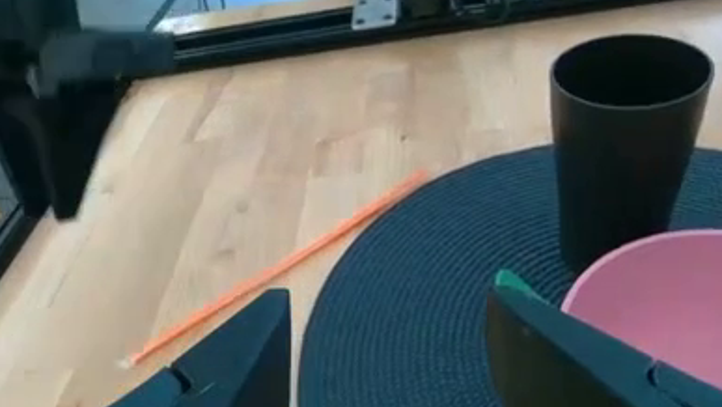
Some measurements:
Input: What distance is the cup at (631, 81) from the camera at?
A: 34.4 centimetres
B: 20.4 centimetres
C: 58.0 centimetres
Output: A
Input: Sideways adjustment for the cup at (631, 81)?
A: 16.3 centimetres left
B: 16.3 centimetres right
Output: B
